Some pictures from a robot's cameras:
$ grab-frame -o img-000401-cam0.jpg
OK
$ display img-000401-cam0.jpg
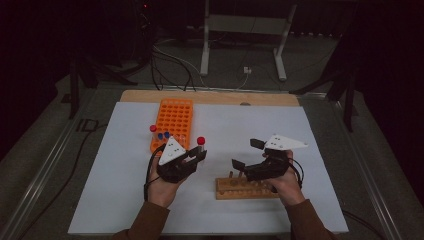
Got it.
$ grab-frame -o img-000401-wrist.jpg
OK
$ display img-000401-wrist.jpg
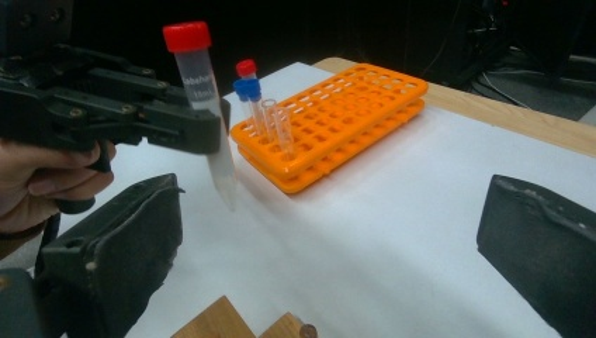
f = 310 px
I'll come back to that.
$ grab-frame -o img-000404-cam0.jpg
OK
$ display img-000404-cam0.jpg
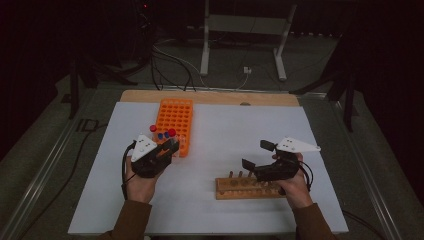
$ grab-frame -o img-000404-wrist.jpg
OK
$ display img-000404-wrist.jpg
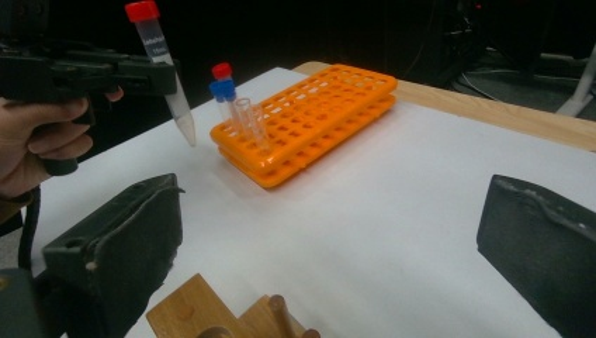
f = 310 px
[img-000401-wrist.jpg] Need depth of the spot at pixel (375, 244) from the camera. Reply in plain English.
Estimated at 279 mm.
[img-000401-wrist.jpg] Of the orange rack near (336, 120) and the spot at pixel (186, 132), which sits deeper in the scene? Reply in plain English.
I think the orange rack near (336, 120).
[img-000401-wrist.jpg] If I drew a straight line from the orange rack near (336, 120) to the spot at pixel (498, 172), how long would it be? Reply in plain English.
Around 181 mm, point to point.
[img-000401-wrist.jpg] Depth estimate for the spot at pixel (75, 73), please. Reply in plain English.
Estimated at 173 mm.
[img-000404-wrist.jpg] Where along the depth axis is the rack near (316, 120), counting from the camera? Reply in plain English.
Approximately 369 mm.
